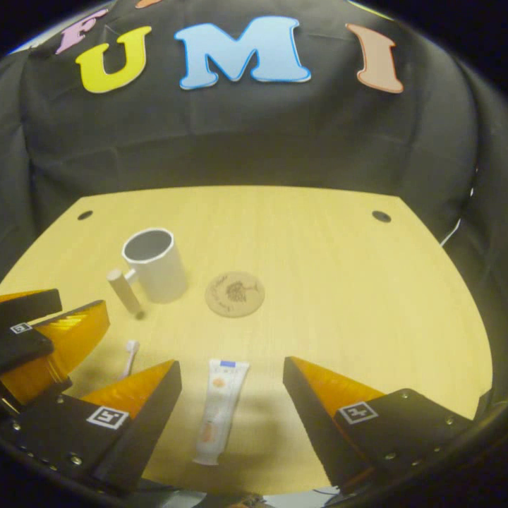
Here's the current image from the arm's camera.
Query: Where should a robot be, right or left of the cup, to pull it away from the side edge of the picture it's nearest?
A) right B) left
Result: A
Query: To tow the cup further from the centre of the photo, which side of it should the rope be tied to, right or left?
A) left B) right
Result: A
